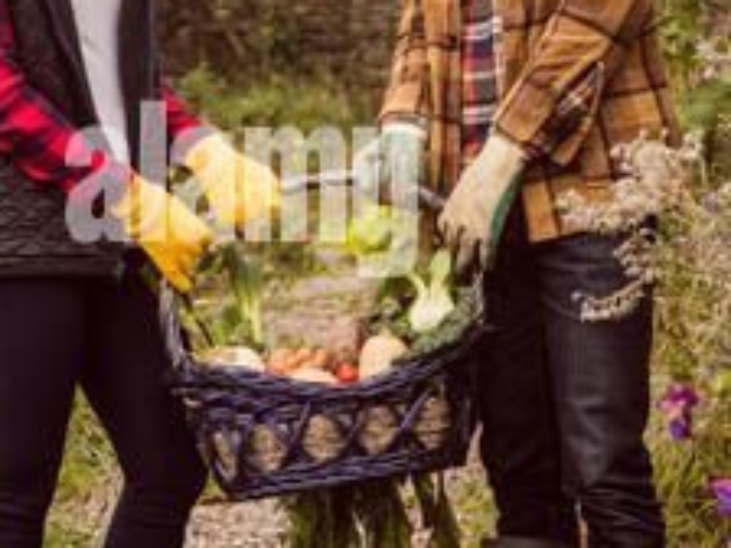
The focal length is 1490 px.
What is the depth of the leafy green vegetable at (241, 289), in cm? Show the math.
Edge pixels: (235, 240), (262, 350)
Physical span ≈ 19.7 cm
Apparent span = √((262 - 235)² + (350 - 240)²) = 113 px
Depth = focal length · physical span / apparent span = 1490 · 19.7 / 113 = 259.8 cm
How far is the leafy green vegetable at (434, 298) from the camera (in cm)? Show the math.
Edge pixels: (434, 253), (434, 330)
Physical span ≈ 12.5 cm
Apparent span = 330 - 253 = 77 px
Depth = focal length · physical span / apparent span = 1490 · 12.5 / 77 = 241.9 cm
